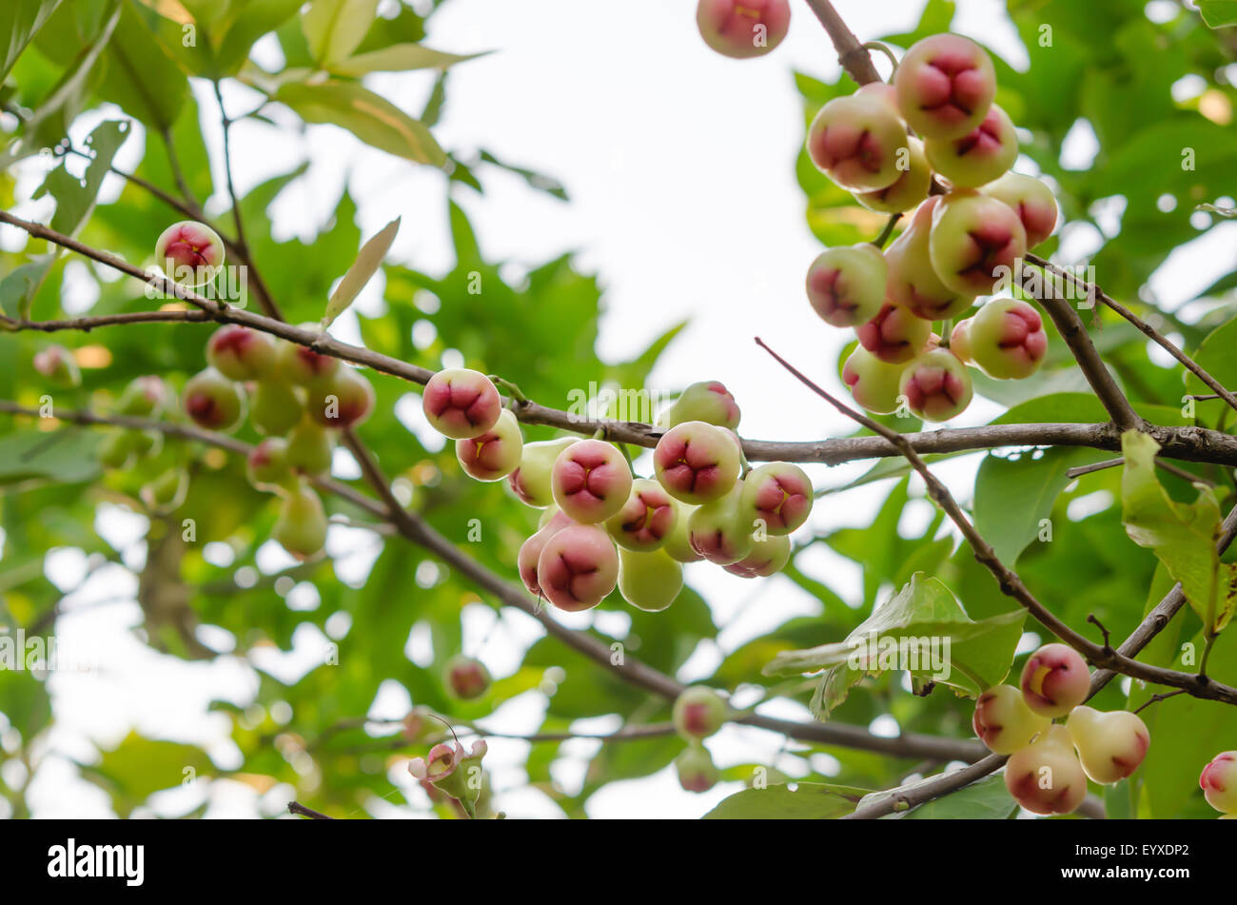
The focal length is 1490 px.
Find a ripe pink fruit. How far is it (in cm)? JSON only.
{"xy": [944, 86], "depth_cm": 54.7}
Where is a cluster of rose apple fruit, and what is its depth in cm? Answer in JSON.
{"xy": [626, 506], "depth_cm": 64.7}
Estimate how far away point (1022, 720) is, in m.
0.602
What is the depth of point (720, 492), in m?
0.622
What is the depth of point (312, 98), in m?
0.886
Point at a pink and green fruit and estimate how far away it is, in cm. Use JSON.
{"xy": [920, 272], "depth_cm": 59.5}
